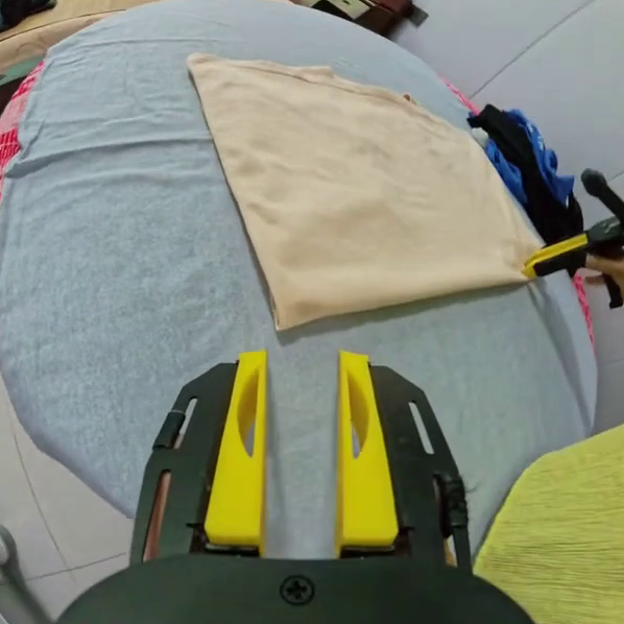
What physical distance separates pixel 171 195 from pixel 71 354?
0.518 feet

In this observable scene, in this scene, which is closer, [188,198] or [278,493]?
[278,493]

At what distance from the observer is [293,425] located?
0.670 ft

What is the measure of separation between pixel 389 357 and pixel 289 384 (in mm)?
105

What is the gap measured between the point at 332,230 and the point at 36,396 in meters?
0.287

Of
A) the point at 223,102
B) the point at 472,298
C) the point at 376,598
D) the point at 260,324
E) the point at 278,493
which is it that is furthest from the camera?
the point at 472,298

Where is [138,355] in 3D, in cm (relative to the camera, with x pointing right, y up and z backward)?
(-12.0, -2.7, -18.0)

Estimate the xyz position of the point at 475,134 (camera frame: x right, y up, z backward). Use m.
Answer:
(0.480, 0.543, -0.723)

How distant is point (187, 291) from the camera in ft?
0.697

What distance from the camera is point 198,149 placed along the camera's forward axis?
270mm

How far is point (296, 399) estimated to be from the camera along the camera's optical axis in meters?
0.213

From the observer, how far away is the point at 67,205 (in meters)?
0.192

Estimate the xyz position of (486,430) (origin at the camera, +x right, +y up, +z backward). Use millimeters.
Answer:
(218, -136, -305)

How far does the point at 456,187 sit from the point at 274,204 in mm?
393

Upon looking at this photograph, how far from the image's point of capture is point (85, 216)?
0.196 meters

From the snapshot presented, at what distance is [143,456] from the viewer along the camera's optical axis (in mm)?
156

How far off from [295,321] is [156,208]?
15.6cm

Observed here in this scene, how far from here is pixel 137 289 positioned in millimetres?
196

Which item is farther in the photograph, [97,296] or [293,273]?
[293,273]

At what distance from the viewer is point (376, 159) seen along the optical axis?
1.263ft

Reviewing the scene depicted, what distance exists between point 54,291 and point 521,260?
0.690 metres

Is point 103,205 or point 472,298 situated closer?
point 103,205

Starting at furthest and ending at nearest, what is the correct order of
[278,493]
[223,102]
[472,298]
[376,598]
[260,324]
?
[472,298]
[223,102]
[260,324]
[278,493]
[376,598]
